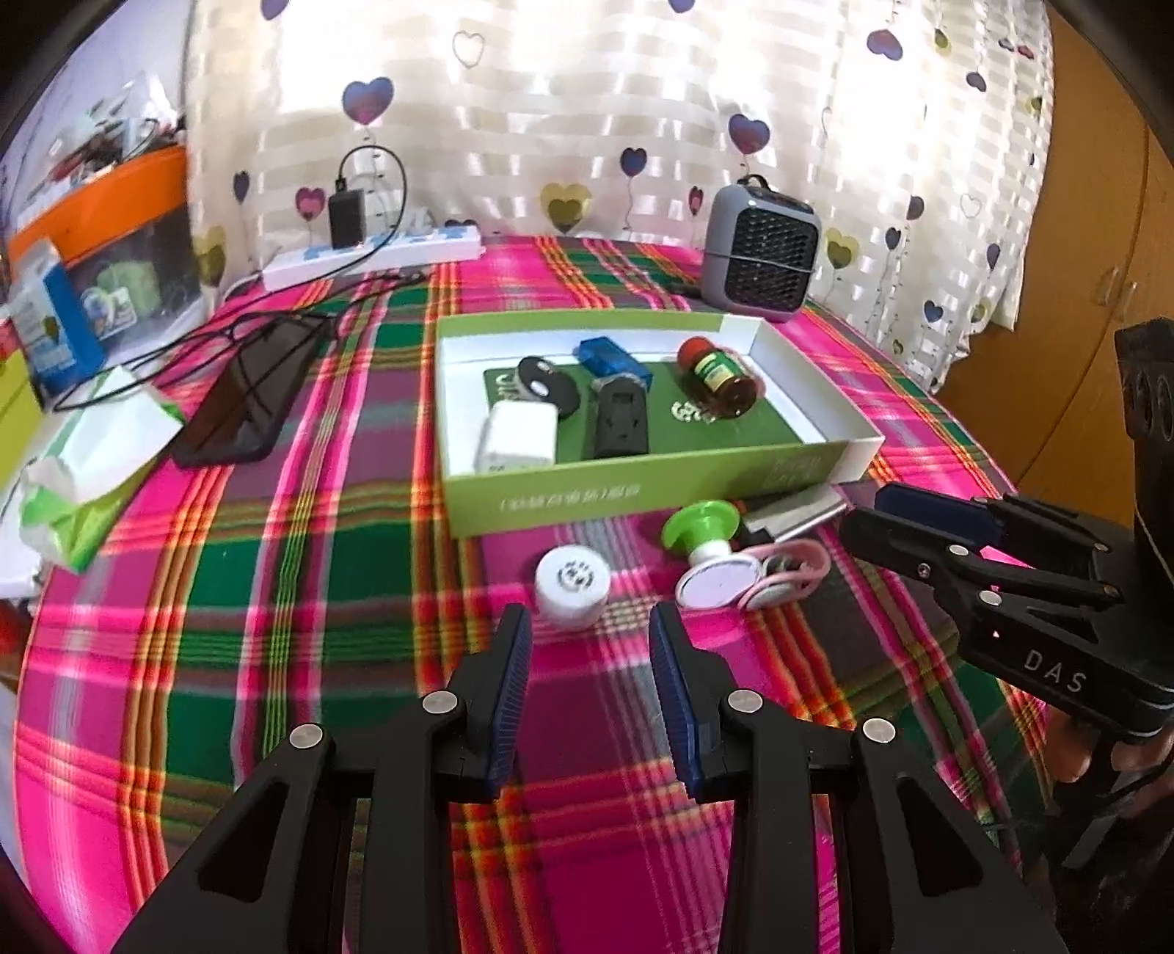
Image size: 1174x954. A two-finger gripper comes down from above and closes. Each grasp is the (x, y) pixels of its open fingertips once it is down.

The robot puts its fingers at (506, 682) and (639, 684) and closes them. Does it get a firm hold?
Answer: No

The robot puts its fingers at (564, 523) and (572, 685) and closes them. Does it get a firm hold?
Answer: No

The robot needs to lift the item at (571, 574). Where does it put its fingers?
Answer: [[508, 585], [631, 606]]

